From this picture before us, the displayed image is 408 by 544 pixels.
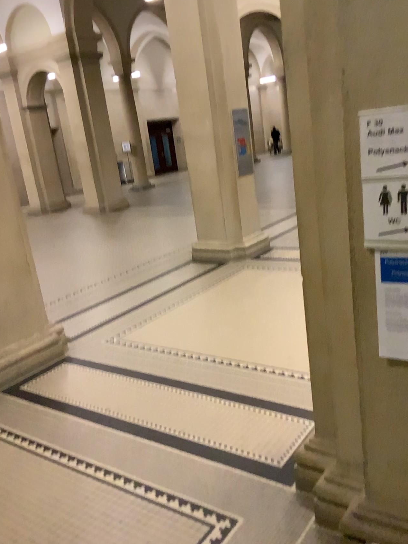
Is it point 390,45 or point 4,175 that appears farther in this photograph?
point 4,175

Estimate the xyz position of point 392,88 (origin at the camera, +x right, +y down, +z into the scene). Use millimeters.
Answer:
(597, -579, 1605)

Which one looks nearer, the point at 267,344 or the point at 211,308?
the point at 267,344

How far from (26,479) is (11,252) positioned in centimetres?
210

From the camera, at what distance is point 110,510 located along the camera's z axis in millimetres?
2600

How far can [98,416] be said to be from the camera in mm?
3401

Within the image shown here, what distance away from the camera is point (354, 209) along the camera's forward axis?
5.96 ft

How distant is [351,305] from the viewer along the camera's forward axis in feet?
6.47

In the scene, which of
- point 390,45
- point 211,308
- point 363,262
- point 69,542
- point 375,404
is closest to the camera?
point 390,45

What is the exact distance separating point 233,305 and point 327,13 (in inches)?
134

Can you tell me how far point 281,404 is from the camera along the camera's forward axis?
3284 millimetres

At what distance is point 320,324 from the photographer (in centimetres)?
219

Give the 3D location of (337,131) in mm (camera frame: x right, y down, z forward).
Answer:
(493, -517, 1881)

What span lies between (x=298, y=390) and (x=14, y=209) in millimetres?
2786

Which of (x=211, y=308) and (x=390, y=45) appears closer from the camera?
(x=390, y=45)

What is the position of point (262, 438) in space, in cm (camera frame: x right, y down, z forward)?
(36, 102, 312)

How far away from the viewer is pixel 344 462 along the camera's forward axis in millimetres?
2297

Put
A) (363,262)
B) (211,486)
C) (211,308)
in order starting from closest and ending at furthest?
(363,262), (211,486), (211,308)

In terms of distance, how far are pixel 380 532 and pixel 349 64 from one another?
179 cm

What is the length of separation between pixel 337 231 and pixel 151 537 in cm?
167

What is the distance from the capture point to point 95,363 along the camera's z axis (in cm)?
425

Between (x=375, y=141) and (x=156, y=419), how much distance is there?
7.73 feet

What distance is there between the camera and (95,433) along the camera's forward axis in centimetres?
331
